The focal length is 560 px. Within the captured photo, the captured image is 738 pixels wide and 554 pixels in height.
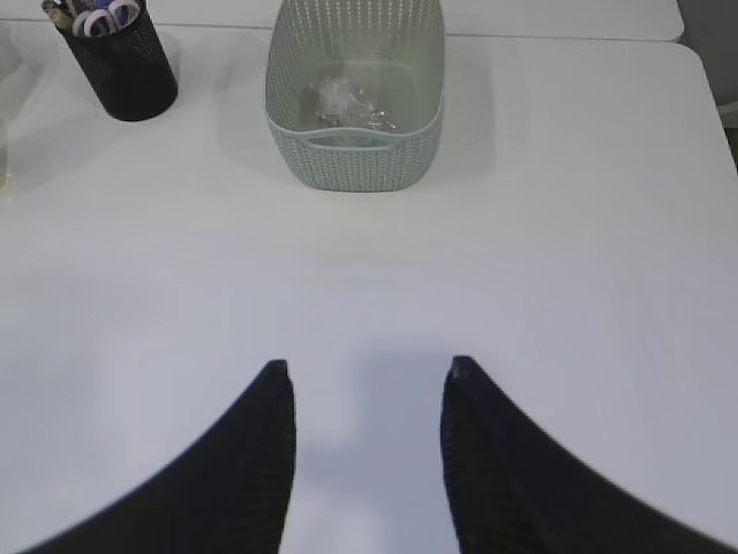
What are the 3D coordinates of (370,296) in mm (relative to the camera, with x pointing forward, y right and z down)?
(477, -1, 35)

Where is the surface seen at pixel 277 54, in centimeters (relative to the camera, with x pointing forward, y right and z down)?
(51.8, -8.6, -18.3)

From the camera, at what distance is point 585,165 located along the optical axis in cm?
54.3

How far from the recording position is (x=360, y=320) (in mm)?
466

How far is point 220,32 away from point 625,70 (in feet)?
1.477

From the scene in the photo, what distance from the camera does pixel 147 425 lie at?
16.77 inches

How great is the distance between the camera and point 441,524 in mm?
387

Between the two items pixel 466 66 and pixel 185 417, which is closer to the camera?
pixel 185 417

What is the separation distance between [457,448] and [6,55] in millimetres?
736

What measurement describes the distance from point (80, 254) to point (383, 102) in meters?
0.323

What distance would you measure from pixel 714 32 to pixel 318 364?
601mm

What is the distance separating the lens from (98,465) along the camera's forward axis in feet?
1.352

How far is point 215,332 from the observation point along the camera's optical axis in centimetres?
46.3

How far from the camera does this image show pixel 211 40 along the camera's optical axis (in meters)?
0.647

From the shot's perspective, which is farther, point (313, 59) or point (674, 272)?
point (313, 59)

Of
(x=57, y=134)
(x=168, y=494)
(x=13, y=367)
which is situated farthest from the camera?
(x=57, y=134)

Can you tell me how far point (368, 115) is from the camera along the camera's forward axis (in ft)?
1.832
